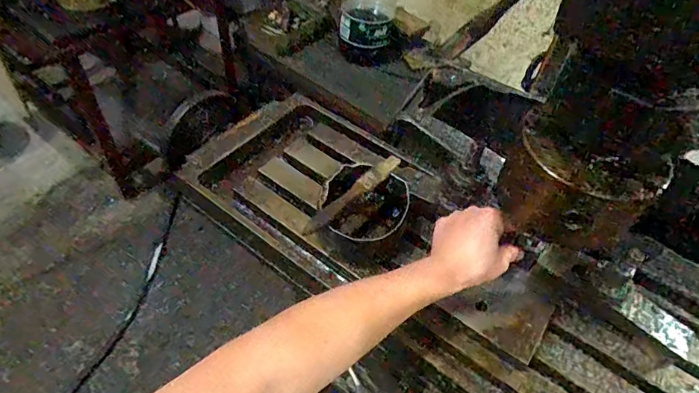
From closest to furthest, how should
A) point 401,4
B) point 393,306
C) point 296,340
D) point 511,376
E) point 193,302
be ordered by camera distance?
1. point 296,340
2. point 393,306
3. point 511,376
4. point 193,302
5. point 401,4

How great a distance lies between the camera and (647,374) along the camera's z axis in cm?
47.0

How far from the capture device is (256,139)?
2.164 ft

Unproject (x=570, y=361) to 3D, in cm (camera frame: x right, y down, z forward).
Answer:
(22.9, 17.0, 46.8)

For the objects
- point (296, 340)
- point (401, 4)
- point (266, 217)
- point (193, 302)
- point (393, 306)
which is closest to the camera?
point (296, 340)

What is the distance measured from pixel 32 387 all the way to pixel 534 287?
19.80 inches

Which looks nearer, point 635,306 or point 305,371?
point 305,371

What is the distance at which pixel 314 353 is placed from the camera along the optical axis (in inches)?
12.67

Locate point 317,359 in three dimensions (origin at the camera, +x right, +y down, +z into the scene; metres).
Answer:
(-0.023, 0.117, 0.325)

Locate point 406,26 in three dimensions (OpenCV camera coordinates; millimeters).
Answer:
(192, -572, 1524)

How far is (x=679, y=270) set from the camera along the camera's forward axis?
0.52 metres

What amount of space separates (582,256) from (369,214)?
24.3 centimetres

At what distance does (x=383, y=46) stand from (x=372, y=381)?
1123 millimetres

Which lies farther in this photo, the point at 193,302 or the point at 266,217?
the point at 266,217

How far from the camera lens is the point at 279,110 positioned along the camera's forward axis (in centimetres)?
70.5

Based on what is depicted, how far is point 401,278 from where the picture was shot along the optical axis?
40.7cm

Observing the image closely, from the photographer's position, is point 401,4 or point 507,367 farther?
point 401,4

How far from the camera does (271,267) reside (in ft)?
1.93

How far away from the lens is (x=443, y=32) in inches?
66.55

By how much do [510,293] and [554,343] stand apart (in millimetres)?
66

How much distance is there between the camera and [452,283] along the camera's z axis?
42.1 centimetres

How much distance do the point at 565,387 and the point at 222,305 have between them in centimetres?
38.3

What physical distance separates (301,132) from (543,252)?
396 mm
